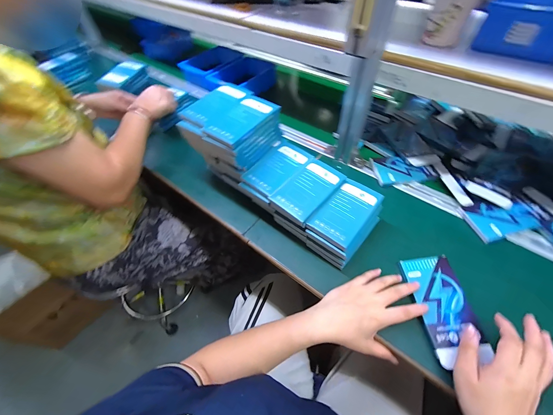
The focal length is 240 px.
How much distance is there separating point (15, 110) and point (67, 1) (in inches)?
30.62

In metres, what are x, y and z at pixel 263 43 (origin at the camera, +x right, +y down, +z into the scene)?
(-0.056, -0.707, 1.047)

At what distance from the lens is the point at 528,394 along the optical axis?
10.62 inches

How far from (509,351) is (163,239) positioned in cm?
68.8

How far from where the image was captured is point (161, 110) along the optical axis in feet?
1.90

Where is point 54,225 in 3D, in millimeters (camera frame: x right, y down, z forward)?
(-470, 37, 513)

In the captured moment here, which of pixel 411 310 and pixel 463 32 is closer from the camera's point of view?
pixel 411 310

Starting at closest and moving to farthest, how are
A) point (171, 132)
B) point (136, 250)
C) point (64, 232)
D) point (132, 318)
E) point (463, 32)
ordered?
point (463, 32)
point (64, 232)
point (136, 250)
point (171, 132)
point (132, 318)

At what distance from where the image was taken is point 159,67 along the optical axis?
3.152ft

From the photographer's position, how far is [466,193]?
481 mm

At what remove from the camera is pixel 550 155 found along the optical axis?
48.9 cm

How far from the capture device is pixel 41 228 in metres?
0.51

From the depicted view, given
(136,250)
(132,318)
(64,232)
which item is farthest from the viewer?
(132,318)

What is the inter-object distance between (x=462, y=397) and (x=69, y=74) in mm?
1370

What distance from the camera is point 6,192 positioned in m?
0.42

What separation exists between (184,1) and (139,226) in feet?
2.13

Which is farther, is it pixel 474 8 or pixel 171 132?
pixel 171 132

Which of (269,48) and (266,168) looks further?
(269,48)

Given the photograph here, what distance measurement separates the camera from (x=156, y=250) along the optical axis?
0.64m

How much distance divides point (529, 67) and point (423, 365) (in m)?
0.47

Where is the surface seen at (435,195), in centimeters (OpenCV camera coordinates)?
(33.2, -2.4, 50.4)

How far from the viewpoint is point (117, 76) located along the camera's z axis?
72.2 cm

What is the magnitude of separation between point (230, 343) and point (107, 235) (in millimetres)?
410
